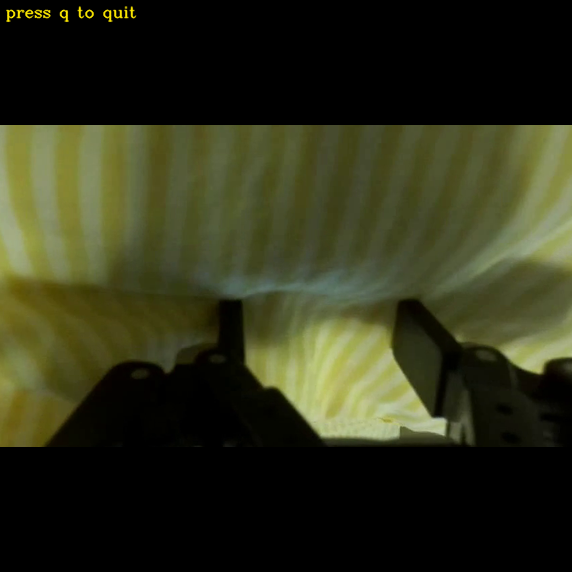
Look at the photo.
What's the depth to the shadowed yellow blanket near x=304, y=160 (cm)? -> 12.1 cm, roughly.
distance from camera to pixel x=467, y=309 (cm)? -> Roughly 17.0 cm from the viewpoint.
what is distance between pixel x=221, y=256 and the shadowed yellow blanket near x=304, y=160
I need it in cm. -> Around 3.3 cm, point to point.
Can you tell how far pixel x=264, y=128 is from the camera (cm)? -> Maybe 11.2 cm.
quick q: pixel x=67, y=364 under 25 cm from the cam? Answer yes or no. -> yes
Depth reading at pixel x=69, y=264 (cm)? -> Its depth is about 12.0 cm.
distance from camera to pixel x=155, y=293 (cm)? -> About 13.7 cm from the camera.
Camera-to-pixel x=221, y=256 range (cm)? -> It's roughly 13.1 cm from the lens.
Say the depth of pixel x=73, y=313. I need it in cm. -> Around 12.7 cm.
